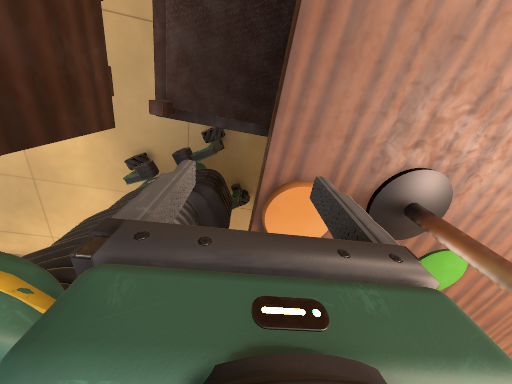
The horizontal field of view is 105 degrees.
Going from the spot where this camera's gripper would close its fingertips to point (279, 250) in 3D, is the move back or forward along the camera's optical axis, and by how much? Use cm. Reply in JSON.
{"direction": "back", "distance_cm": 11.7}

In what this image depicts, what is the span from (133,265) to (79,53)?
378 mm

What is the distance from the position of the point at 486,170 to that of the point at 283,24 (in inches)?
22.56

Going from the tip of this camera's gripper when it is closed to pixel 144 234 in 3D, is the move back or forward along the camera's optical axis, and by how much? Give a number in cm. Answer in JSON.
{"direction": "back", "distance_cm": 12.0}

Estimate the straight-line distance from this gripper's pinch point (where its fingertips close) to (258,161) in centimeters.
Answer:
102.0

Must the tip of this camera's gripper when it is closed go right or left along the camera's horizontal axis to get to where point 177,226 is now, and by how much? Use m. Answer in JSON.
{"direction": "left", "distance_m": 0.029}

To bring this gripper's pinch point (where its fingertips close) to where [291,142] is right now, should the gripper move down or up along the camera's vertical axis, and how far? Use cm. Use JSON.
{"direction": "up", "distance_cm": 8.3}

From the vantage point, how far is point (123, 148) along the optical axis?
112.8 centimetres

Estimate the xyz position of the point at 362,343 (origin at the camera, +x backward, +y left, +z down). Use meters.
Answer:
(-0.044, -0.024, 0.034)

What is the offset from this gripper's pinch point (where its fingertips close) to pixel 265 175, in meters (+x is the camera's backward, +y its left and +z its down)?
(-0.216, -0.020, -0.023)

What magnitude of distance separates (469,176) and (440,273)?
283 mm

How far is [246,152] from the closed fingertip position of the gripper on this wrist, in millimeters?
1005

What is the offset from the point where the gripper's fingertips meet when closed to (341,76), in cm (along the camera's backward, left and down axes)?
(-14.3, -14.3, -18.2)

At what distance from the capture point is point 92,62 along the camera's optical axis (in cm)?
30.4

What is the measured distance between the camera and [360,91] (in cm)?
33.9

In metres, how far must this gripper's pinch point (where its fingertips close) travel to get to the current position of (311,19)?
0.282

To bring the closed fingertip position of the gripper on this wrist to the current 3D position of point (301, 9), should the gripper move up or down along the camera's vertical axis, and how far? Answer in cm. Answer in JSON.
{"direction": "up", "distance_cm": 25.7}

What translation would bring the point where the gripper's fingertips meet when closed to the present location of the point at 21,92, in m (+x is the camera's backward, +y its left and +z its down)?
(-0.029, 0.256, -0.098)

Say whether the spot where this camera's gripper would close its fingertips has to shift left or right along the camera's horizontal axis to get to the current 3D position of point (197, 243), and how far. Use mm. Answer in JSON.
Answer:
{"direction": "left", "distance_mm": 19}

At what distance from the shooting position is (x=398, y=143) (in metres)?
0.382
